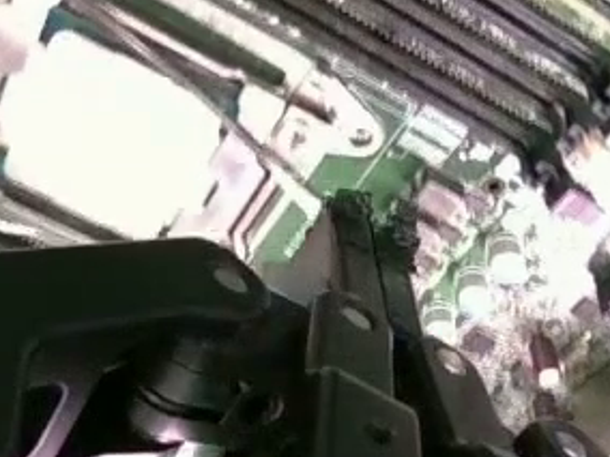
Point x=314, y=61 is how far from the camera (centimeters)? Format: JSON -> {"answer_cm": 17.9}
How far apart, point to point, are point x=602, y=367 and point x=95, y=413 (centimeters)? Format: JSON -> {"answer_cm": 15.8}
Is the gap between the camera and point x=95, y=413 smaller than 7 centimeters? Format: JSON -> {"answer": false}
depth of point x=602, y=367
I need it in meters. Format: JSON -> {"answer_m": 0.222}
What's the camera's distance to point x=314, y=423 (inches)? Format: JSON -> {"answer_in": 3.4}
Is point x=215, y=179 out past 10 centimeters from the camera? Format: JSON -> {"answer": true}
